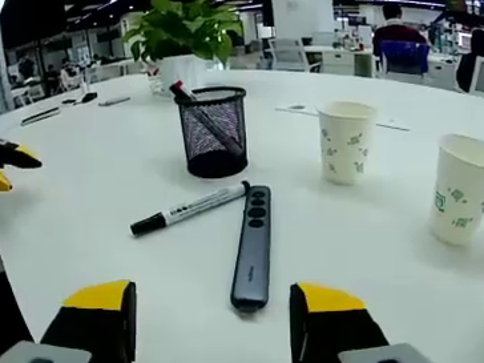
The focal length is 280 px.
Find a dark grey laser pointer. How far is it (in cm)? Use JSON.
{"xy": [251, 247], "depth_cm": 20.5}
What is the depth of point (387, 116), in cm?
49.7
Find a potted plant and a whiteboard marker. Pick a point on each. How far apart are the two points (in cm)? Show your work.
Potted plant: at (180, 41), depth ≈ 73.9 cm
Whiteboard marker: at (189, 209), depth ≈ 27.1 cm
Offset in the image plane ≈ 38.7 cm
Depth offset = 73.9 - 27.1 = 46.8 cm
Total distance = sqrt(offset in the image plane^2 + depth offset^2) = sqrt(38.7^2 + 46.8^2) = 60.7 cm
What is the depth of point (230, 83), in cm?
98.1
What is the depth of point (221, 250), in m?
0.23
